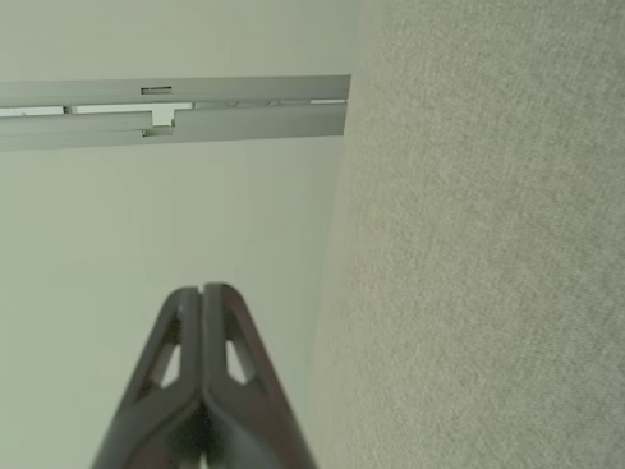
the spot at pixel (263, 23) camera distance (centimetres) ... 62.9
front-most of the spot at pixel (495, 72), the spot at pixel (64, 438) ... spot at pixel (495, 72)
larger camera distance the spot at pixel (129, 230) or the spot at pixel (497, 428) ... spot at pixel (129, 230)
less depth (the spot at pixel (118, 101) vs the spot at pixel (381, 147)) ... spot at pixel (381, 147)
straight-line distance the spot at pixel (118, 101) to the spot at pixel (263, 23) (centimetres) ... 16.5
